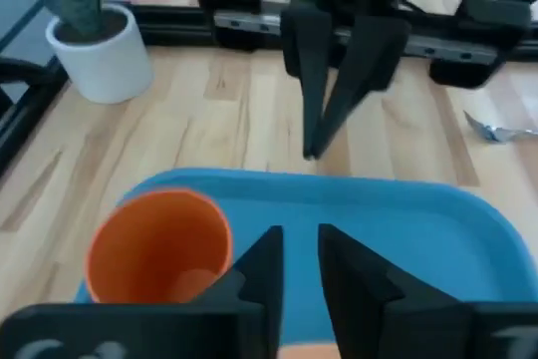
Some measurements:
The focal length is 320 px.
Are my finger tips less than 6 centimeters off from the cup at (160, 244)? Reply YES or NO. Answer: NO.
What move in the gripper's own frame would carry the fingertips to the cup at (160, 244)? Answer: Left by 8.4 centimeters; down by 5.8 centimeters; forward by 9.4 centimeters.
